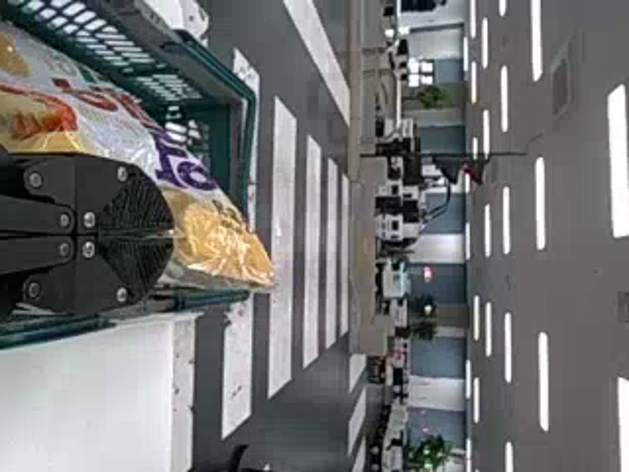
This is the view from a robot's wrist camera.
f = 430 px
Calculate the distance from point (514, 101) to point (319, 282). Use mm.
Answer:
Around 5298 mm, point to point.
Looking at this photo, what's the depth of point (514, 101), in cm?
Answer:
The depth is 746.3 cm.
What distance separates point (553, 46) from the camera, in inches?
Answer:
That's 212.6 in.
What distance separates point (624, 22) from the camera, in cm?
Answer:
Somewhere near 360.9 cm.
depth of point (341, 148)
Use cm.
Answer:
578.0 cm or so.
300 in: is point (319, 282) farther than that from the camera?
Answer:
no
